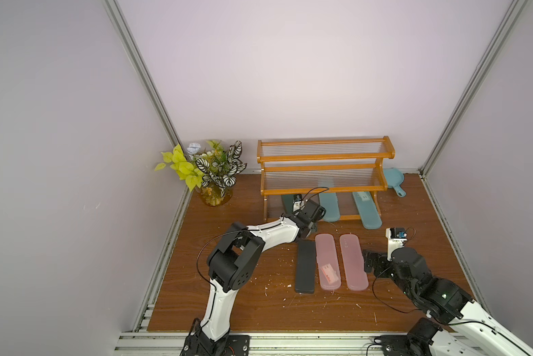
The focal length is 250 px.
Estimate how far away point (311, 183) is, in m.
0.965
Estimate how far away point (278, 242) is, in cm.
64.6
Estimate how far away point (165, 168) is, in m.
0.919
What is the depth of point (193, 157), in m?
0.954
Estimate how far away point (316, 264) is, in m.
0.917
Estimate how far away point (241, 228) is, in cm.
56.4
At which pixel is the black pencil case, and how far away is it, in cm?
(306, 255), 92.4 cm
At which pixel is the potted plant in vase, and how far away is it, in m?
(212, 167), 0.904 m
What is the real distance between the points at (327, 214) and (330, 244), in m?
0.125
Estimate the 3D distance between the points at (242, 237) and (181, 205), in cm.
71.9
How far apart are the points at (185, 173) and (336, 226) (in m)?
0.632
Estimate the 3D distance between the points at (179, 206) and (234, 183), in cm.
43.2
